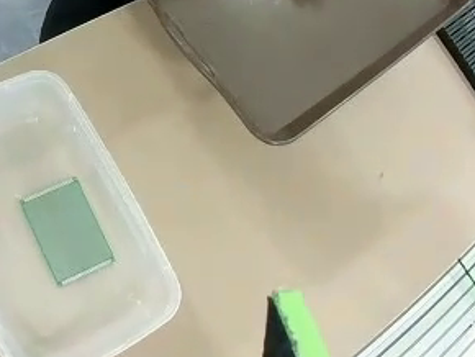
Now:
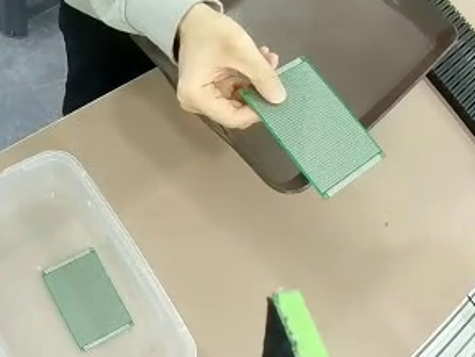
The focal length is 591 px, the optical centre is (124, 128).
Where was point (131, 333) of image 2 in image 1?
[112, 269]
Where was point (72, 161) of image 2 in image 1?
[59, 82]
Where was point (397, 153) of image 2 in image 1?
[396, 106]
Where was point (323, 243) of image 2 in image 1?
[316, 188]
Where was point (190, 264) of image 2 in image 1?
[177, 200]
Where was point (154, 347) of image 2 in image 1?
[135, 286]
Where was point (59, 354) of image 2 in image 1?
[35, 288]
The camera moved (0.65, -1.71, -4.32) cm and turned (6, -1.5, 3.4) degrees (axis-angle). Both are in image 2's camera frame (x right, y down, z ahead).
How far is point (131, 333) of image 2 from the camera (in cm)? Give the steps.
Match in image 1: (112, 269)
Lens distortion: too large to triangulate
Estimated depth ≈ 74.4 cm
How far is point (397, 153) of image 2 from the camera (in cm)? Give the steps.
Match in image 1: (396, 106)
Lens distortion: too large to triangulate
Estimated depth ≈ 90.5 cm
